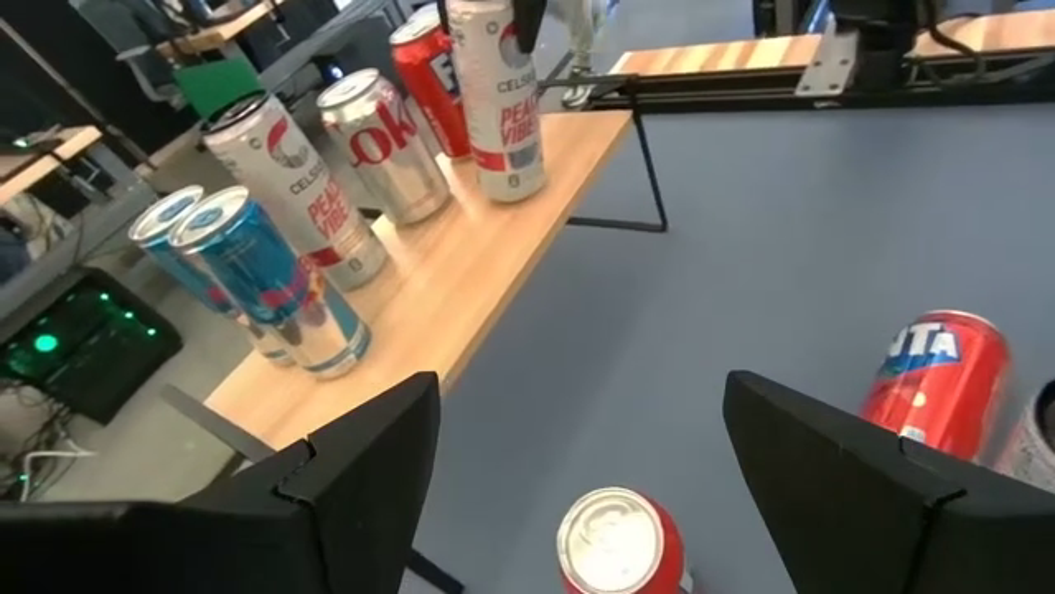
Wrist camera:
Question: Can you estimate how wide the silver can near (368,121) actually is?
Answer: 5.9 cm

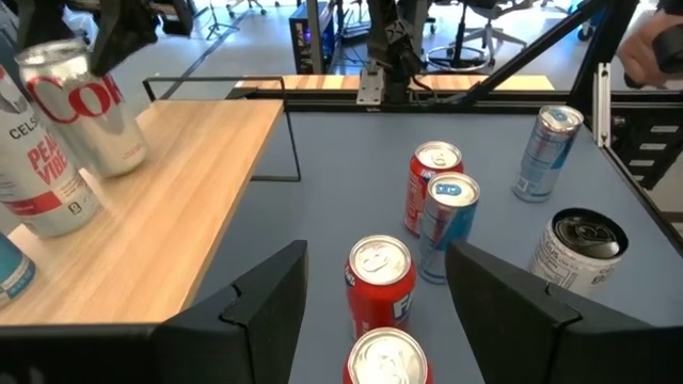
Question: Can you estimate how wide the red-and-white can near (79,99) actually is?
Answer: 6.3 cm

